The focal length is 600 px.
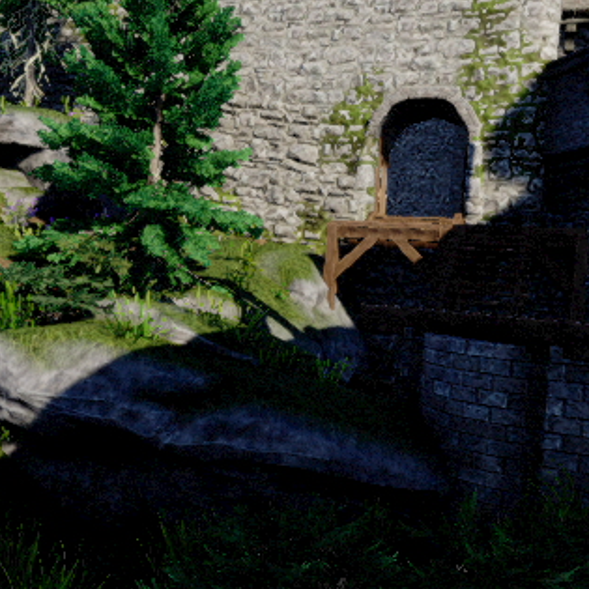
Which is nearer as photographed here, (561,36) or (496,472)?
(496,472)

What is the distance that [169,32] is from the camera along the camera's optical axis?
435 inches

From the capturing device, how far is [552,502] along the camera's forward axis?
6.24 meters

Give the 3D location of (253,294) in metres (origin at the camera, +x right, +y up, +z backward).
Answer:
(-0.85, 0.00, -13.04)

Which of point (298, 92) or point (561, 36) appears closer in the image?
point (298, 92)

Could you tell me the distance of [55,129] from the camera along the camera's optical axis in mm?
10404

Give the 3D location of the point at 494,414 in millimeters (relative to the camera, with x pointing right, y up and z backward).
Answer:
(2354, -1399, -6846)

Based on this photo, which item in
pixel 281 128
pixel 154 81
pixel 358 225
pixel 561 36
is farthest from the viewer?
pixel 561 36

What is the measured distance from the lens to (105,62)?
11297 mm

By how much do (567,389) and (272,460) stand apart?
336cm

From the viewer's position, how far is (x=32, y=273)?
896 centimetres

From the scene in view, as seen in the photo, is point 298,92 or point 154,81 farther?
point 298,92

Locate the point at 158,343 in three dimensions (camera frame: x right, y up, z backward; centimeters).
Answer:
(-177, -64, -805)

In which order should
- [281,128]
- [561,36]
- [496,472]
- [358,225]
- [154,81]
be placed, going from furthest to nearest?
[561,36] > [281,128] > [358,225] > [154,81] > [496,472]

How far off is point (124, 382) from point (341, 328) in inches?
319

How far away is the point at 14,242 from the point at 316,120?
10.4 meters

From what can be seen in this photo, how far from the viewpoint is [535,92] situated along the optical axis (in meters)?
15.9

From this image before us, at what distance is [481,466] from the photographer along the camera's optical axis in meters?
6.91

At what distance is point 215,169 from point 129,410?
603 cm

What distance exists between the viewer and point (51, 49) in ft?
60.6

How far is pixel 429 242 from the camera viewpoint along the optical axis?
14383mm

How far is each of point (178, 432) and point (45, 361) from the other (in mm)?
1910

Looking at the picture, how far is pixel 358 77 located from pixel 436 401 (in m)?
13.0
